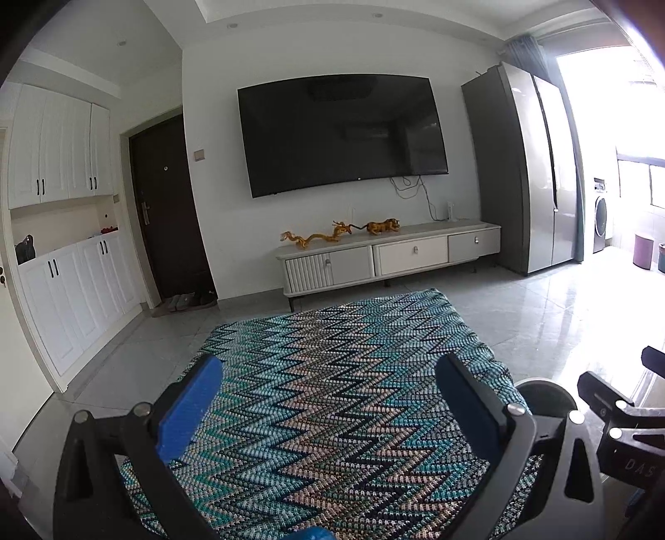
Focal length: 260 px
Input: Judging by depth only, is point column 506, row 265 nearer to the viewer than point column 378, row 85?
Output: no
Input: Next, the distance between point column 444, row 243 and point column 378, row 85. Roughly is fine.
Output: The direct distance between point column 444, row 243 and point column 378, row 85 works out to 136 centimeters.
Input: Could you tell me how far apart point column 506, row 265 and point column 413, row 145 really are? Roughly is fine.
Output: The estimated distance from point column 413, row 145 to point column 506, row 265 is 129 centimeters.
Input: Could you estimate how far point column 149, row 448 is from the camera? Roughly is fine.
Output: Point column 149, row 448 appears at a camera distance of 5 centimeters.
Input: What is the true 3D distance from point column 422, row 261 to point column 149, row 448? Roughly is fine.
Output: The estimated distance from point column 149, row 448 to point column 422, row 261 is 190 centimeters.
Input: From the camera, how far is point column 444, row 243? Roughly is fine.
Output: In camera coordinates, point column 444, row 243 has a depth of 177 centimeters.
